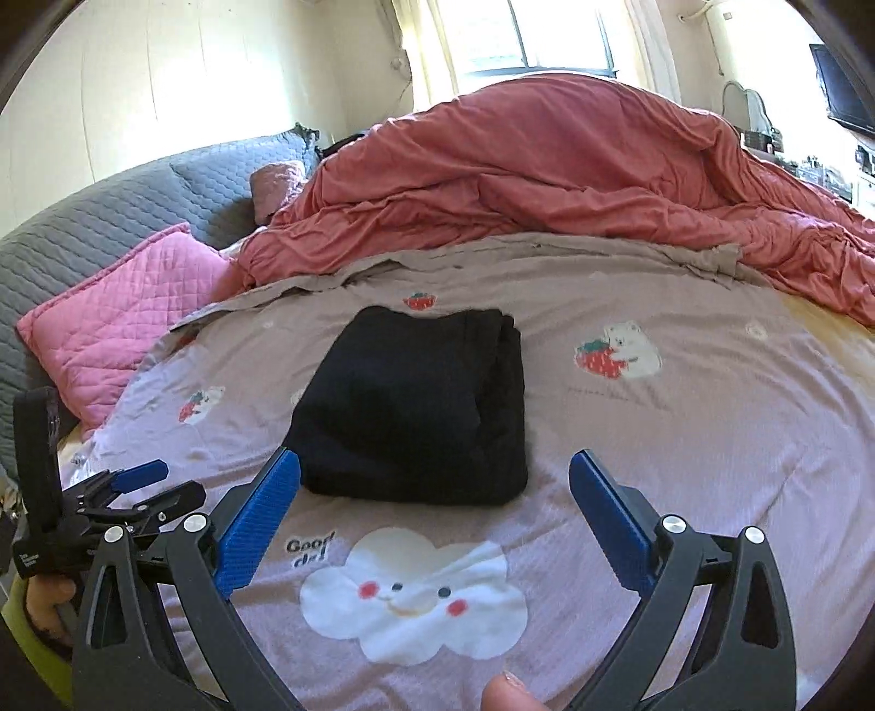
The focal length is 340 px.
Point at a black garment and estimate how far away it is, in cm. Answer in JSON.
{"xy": [411, 408], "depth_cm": 24.4}
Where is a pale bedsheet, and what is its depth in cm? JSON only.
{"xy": [703, 393], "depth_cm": 23.9}
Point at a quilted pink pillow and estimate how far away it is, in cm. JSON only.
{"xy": [174, 270], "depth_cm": 71.1}
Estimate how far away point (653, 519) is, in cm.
6.6
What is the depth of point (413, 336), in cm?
34.1
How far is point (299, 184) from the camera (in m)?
1.161
